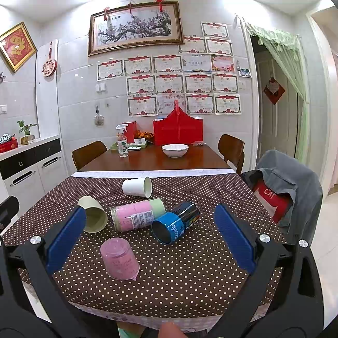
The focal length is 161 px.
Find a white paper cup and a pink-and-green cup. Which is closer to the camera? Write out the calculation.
White paper cup: pixel (137, 186), depth ≈ 53.0 cm
Pink-and-green cup: pixel (137, 214), depth ≈ 37.1 cm
Comparison: 37.1 < 53.0
Closer: pink-and-green cup
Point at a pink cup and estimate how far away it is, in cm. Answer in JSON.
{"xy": [120, 261], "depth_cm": 23.2}
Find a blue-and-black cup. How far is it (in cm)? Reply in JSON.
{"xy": [175, 222], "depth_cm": 32.7}
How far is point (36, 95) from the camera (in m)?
1.488
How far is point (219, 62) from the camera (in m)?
1.228
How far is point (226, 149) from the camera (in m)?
1.163
